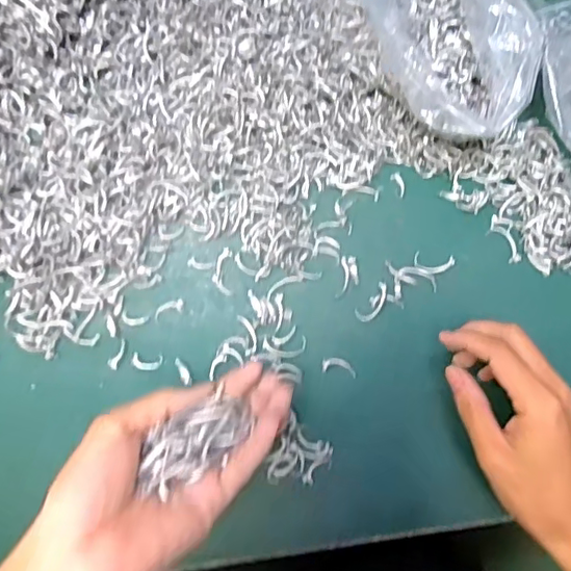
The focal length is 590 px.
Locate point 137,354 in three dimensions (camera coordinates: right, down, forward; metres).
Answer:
(-0.101, 0.044, 0.459)

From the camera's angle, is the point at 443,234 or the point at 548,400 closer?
the point at 548,400

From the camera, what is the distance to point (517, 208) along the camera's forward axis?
0.438 m

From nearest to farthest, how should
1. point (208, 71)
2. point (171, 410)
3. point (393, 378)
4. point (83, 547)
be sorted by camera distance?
point (83, 547)
point (171, 410)
point (393, 378)
point (208, 71)

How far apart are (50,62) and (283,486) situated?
38.9 cm

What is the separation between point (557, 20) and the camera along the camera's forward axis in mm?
478

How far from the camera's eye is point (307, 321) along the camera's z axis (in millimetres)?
446

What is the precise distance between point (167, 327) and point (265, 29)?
26.0 centimetres

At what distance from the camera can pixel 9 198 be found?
1.616ft

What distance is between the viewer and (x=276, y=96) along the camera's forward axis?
469 mm

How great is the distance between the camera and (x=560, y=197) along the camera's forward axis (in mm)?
427

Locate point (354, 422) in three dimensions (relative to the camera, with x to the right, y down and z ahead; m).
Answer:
(0.051, 0.091, 0.428)

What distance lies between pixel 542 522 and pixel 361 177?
264 mm

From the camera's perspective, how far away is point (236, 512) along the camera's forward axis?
0.420 metres

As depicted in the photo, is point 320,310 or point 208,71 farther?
point 208,71

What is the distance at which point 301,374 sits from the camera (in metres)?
0.437

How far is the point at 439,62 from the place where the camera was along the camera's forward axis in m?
0.397

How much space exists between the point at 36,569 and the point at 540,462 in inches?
9.71

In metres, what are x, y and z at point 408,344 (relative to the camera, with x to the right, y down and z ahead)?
(0.091, 0.040, 0.432)

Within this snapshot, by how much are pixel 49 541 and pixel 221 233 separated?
0.230m

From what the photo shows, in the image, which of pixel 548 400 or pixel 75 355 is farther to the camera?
pixel 75 355

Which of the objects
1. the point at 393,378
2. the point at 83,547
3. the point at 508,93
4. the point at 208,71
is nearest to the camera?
the point at 83,547

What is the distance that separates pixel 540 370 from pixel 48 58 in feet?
1.508
